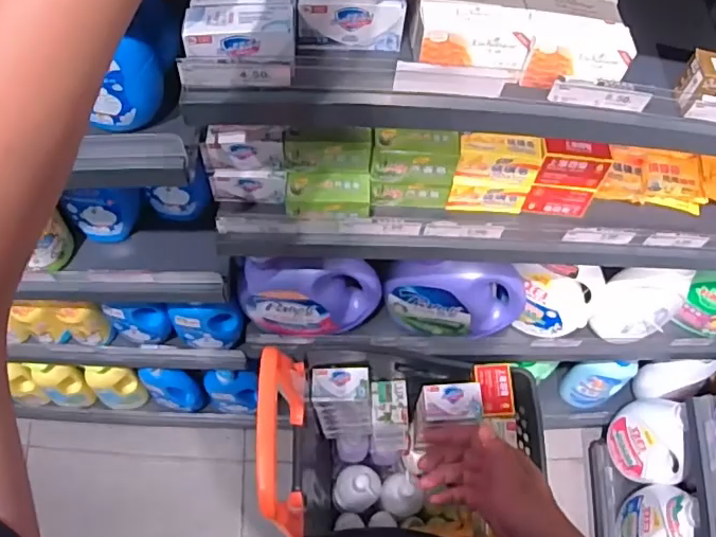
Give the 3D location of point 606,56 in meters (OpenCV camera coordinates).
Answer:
(0.228, -0.198, 0.549)

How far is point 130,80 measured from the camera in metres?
0.583

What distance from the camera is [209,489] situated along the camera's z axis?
1507 millimetres

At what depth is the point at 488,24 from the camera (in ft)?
1.783

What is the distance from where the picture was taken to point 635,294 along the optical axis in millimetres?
1064

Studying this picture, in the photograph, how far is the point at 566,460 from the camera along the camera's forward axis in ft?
5.783

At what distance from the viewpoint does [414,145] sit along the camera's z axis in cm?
73.6

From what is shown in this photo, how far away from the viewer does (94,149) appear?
26.34 inches

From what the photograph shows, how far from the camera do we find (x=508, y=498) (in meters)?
0.522

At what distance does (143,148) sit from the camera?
660 mm
